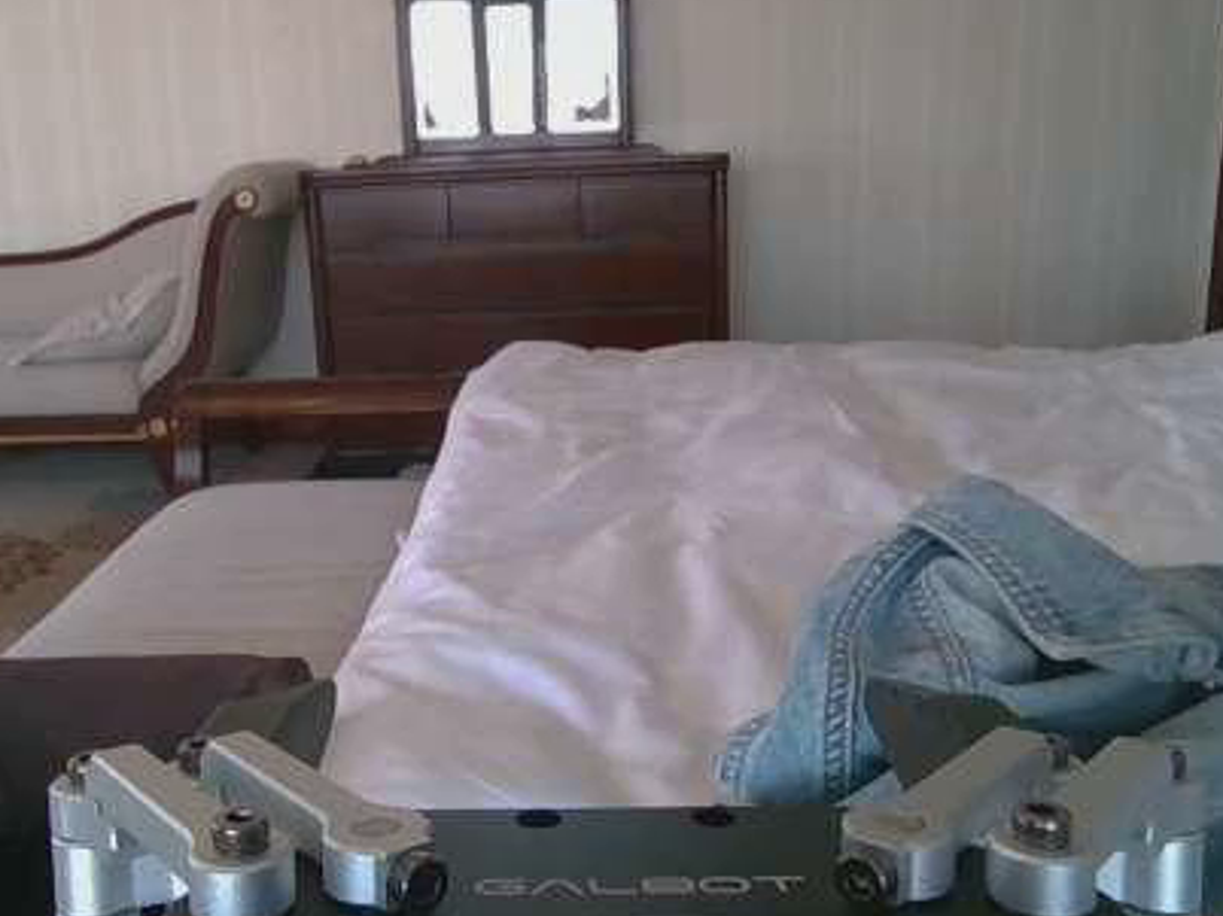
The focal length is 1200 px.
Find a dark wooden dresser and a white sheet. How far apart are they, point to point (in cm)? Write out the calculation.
Dark wooden dresser: pixel (448, 260), depth ≈ 336.0 cm
White sheet: pixel (631, 521), depth ≈ 103.0 cm
Offset across the image ≈ 64.2 cm
Depth offset = 336.0 - 103.0 = 233.0 cm
Distance = sqrt(offset across the image^2 + depth offset^2) = sqrt(64.2^2 + 233.0^2) = 241.7 cm
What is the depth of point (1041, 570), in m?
0.466
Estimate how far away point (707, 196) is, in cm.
330.3
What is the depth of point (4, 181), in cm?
386.7
